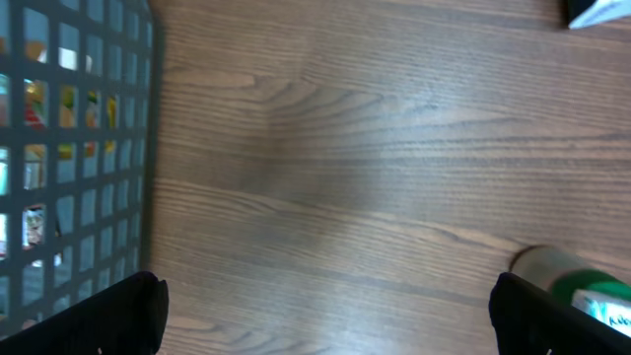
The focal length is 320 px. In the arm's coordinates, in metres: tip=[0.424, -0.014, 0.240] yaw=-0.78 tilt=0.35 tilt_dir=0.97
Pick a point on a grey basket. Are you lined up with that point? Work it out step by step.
Grey basket: at (77, 45)
Spot straight below the gripper: (330, 183)
Offset right in the image: about -0.162 m
Offset up in the image: about 0.104 m
Image right, in the arm's axes = (cos(yaw), sin(yaw)) = (cos(-0.78), sin(-0.78)) = (0.711, -0.703)
Image up, in the arm's axes = (-sin(yaw), cos(yaw)) = (0.703, 0.711)
Move = offset right * image right + offset up * image up = -0.162 * (0.711, -0.703) + 0.104 * (0.703, 0.711) = (-0.042, 0.188) m
New position = tip + move = (0.424, -0.014) + (-0.042, 0.188) = (0.382, 0.174) m
Length of the move = sqrt((-0.042)^2 + 0.188^2) = 0.193 m
Lined up (within 0.02 m)? 0.193 >= 0.02, so no
